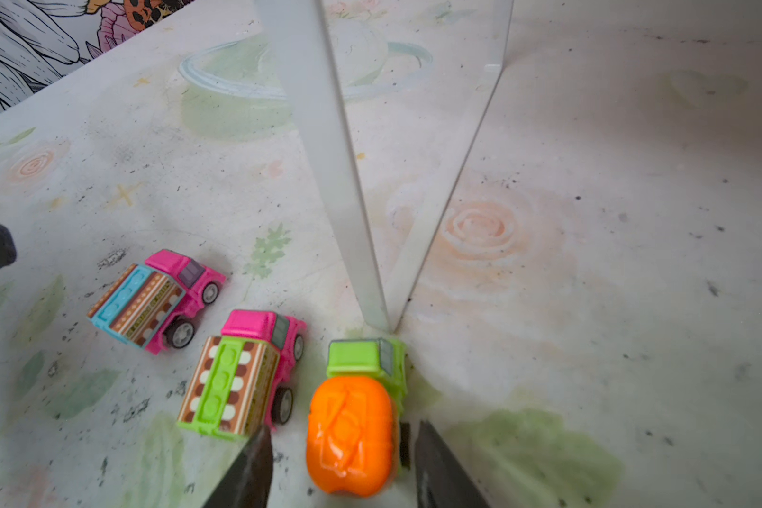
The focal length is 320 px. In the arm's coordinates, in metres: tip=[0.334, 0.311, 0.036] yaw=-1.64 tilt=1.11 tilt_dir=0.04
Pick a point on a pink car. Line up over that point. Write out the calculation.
Pink car: at (145, 311)
Where the gripper would land: (340, 441)
Error right in the picture ~ -0.082 m
Error up in the picture ~ 0.047 m
Picture right, in the arm's axes = (cos(yaw), sin(yaw)) = (cos(-1.64), sin(-1.64)) = (-0.069, -0.998)
Picture up, in the arm's axes = (-sin(yaw), cos(yaw)) = (0.998, -0.069)
Move = error right * picture right + error up * picture up = -0.082 * (-0.069, -0.998) + 0.047 * (0.998, -0.069) = (0.053, 0.079) m
New position = tip + move = (0.334, 0.311) + (0.053, 0.079) = (0.387, 0.390) m
Distance to move = sqrt(0.053**2 + 0.079**2) = 0.095 m
Lined up to begin with (within 0.02 m)? 0.095 >= 0.02, so no
